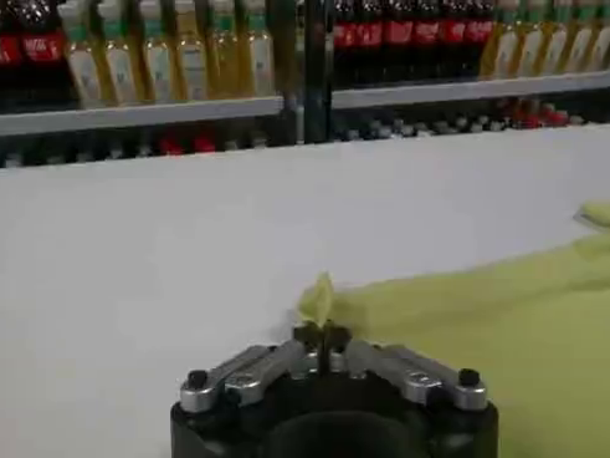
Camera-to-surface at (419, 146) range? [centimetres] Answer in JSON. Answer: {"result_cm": 48.1}
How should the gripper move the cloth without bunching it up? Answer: Keep a firm pinch on the edge and pull slowly and smoothly so the fabric stays flat.
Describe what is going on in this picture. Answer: A two-fingered gripper is at the edge of a yellow-green piece of fabric lying on a white surface. Behind the surface are shelves stocked with rows of bottles, some with dark contents and red labels and others with a golden liquid.
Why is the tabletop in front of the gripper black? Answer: The tabletop isn't black; it's white.
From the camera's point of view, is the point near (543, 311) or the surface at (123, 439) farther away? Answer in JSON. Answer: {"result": "point near (543, 311)"}
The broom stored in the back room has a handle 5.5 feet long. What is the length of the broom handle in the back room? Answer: The broom handle is 5.5 feet long.
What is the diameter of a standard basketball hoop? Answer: 18 inches (about 46 cm)
